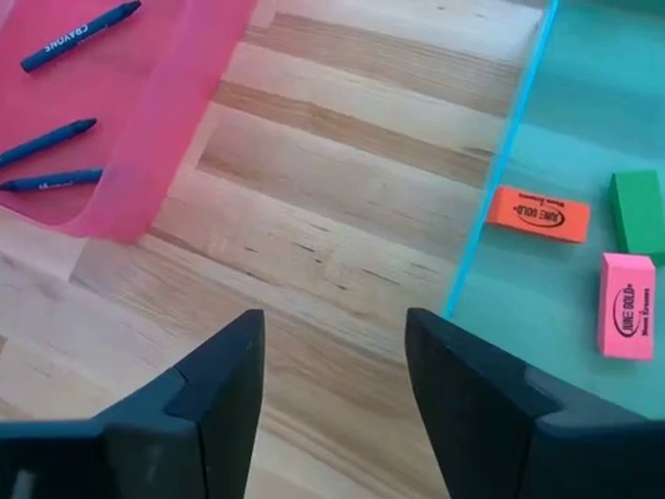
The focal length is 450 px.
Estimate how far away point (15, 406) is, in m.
0.254
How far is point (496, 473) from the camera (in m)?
0.068
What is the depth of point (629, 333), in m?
0.211
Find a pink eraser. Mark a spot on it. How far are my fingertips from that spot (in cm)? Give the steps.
Where the fingertips would meet: pixel (342, 328), depth ≈ 10.9 cm
Pink eraser: pixel (626, 323), depth ≈ 21.2 cm
Ahead = object depth − fingertip depth = 21.2 − 10.9 = 10.3 cm
Right of the fingertips ≈ 14.5 cm
Down from the fingertips ≈ 1.6 cm
Distance = √(ahead² + right² + down²) = √(10.3² + 14.5² + 1.6²) = 17.9 cm
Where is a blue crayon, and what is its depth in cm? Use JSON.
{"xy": [90, 29], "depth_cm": 29.2}
